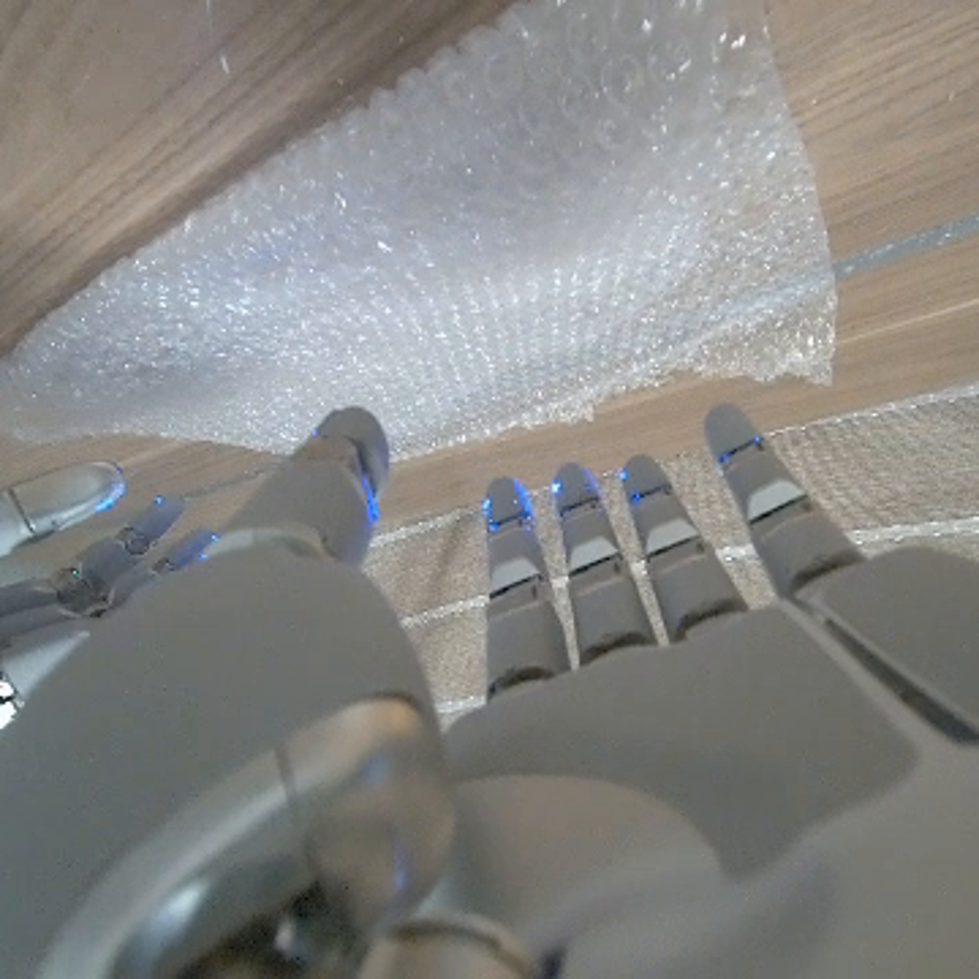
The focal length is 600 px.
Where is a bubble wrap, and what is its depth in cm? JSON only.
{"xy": [490, 248], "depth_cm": 27.3}
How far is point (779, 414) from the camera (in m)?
0.548
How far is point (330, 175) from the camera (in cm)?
22.2
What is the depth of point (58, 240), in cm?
24.2
